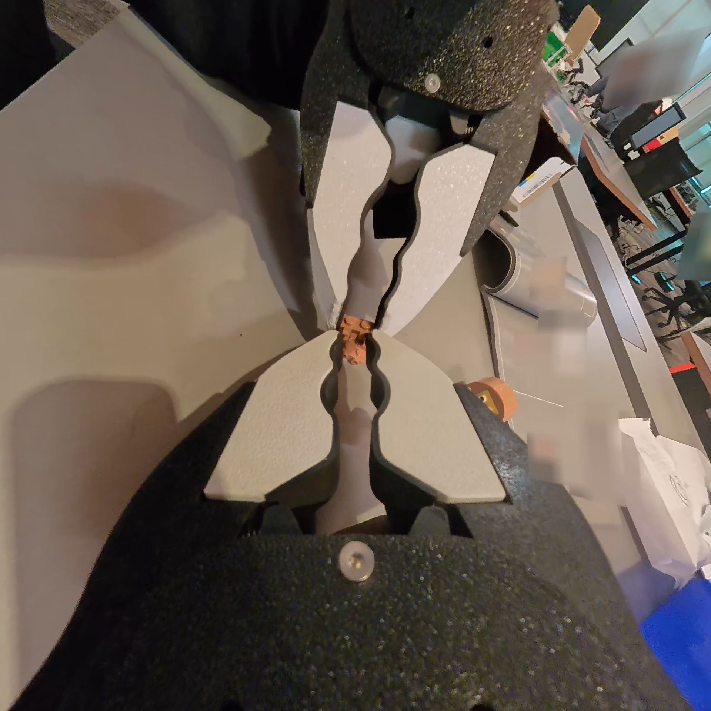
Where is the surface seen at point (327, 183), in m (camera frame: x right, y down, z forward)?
(-0.012, -0.072, 0.124)

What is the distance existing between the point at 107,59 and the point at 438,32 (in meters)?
0.193

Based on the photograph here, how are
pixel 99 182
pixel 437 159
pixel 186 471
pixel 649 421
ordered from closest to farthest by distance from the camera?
pixel 186 471 < pixel 437 159 < pixel 99 182 < pixel 649 421

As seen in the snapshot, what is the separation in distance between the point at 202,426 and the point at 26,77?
21.3 cm

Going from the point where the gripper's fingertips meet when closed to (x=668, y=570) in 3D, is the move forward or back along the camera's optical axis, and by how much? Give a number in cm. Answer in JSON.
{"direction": "forward", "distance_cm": 9.0}

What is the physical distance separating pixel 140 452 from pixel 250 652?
0.327ft

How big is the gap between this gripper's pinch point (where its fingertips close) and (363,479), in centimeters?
7.4

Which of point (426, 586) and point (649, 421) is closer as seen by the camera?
point (426, 586)

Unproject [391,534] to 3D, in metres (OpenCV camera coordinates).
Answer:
(0.018, 0.090, 0.150)

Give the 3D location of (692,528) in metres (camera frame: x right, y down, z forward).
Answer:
(0.277, 0.142, 0.245)

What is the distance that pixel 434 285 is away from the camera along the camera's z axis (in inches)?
5.33

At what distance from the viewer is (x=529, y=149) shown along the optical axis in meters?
0.121

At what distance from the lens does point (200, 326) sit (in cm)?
14.2

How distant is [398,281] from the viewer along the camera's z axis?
134mm

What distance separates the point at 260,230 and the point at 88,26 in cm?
172.3

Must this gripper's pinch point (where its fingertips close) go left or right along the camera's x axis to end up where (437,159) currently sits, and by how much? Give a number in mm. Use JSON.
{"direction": "right", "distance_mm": 34}

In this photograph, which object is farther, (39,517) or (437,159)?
(437,159)

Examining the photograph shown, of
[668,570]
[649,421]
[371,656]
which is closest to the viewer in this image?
[371,656]

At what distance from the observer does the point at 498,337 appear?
0.255m

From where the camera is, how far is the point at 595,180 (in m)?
2.053

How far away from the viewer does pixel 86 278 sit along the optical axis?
12.6 centimetres

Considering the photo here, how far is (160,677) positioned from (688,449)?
0.572 meters

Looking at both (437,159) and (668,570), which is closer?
(437,159)

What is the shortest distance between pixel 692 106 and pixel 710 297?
12.924ft

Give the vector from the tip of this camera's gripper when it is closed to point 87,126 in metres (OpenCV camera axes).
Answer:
(-0.136, -0.107, 0.008)

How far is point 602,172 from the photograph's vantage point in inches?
70.79

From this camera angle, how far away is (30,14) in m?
0.147
